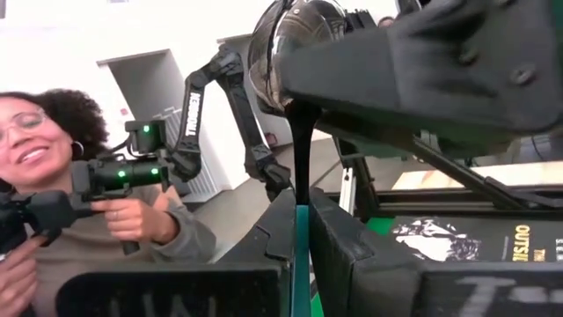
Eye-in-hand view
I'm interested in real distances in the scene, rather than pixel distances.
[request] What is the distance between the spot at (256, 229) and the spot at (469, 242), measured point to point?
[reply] Around 38.2 cm.
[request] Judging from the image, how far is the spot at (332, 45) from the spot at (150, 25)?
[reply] Estimated: 342.8 cm.
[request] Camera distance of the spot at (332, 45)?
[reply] Approximately 8.7 cm.
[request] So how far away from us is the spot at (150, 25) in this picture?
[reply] Looks like 294.8 cm.
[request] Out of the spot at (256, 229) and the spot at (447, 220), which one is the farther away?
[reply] The spot at (447, 220), it's more distant.
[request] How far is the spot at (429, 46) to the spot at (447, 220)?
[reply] 40.3 cm
